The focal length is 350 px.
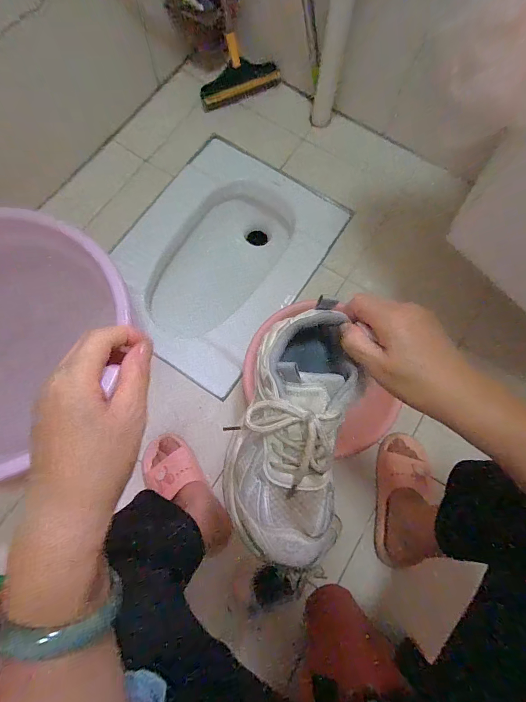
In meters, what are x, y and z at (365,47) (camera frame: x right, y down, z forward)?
(0.212, -0.626, 0.724)

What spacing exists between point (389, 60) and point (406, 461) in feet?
2.643

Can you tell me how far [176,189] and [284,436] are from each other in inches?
30.89

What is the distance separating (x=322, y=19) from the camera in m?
0.726

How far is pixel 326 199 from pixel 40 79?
2.126 feet

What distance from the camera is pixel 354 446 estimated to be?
64.3 centimetres

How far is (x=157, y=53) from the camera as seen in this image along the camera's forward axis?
822mm

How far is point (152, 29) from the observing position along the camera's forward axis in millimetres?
790

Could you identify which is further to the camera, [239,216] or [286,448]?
[239,216]

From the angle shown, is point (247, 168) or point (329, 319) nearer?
point (329, 319)

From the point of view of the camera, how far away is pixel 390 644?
57.5cm

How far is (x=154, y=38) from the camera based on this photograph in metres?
0.803

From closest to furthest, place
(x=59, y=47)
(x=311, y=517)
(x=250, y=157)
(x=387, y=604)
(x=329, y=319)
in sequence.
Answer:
(x=311, y=517) < (x=329, y=319) < (x=387, y=604) < (x=59, y=47) < (x=250, y=157)

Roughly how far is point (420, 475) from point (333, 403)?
49.5cm

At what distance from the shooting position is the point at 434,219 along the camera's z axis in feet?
2.513

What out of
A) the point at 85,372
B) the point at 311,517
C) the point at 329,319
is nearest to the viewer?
the point at 85,372

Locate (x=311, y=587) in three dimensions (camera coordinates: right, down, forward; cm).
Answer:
(8.7, 42.6, 63.4)

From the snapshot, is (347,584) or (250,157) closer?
(347,584)

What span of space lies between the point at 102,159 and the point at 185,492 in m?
0.794

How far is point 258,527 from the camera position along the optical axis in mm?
266

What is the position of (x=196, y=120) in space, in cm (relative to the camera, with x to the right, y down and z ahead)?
(-17.4, -60.3, 91.8)

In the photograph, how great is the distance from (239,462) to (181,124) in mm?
938

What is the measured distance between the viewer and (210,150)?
88.5 centimetres
